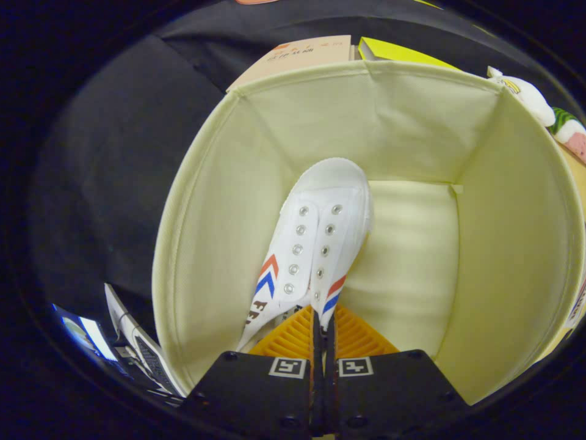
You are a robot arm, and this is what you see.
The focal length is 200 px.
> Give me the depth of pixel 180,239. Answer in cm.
Approximately 9.9cm
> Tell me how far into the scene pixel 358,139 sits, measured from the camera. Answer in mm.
Approximately 144mm
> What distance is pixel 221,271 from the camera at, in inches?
Approximately 5.2in
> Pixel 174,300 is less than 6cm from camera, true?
No
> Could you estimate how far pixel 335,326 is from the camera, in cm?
Approximately 10.0cm
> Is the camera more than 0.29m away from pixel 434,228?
No
